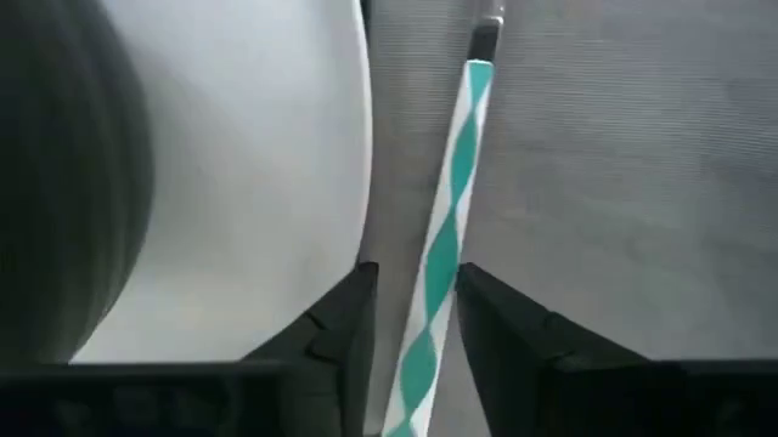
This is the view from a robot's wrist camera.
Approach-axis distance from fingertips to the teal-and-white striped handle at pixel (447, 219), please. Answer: Estimated 9mm.
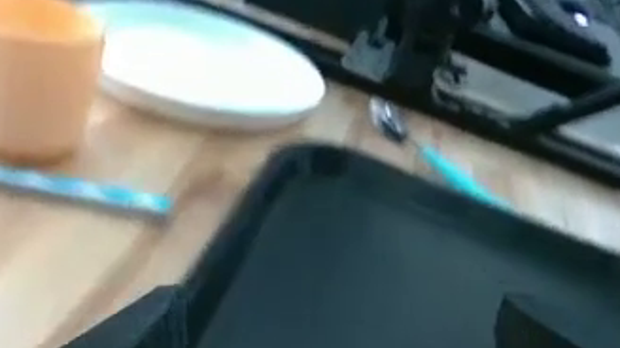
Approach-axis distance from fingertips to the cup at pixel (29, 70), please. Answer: Estimated 275mm.
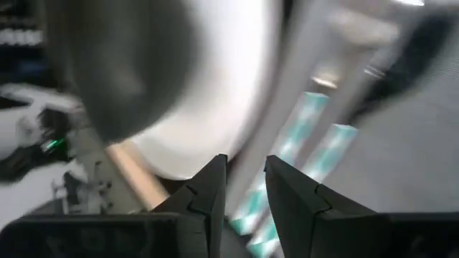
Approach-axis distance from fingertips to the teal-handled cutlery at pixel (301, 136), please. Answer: Estimated 28mm.
